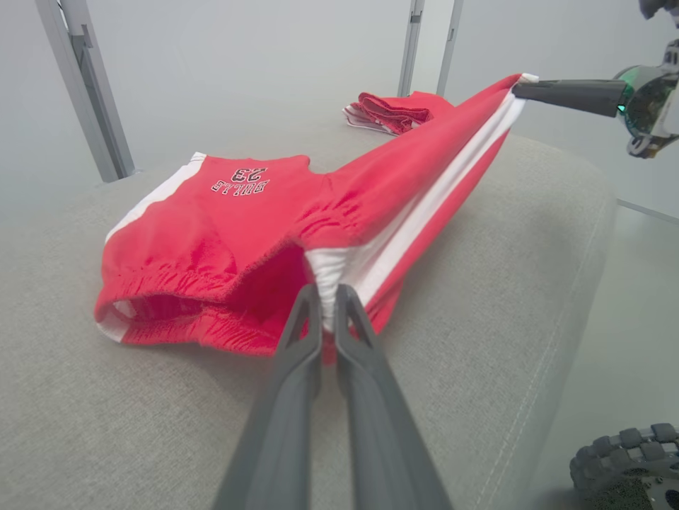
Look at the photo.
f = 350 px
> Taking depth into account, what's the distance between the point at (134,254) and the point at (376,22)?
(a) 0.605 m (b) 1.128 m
b
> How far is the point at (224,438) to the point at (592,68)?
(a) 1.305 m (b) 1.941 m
a
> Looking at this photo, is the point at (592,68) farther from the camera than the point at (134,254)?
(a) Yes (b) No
a
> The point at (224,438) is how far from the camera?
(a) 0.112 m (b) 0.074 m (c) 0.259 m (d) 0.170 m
d
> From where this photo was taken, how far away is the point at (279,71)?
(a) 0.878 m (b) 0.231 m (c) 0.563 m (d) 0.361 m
a
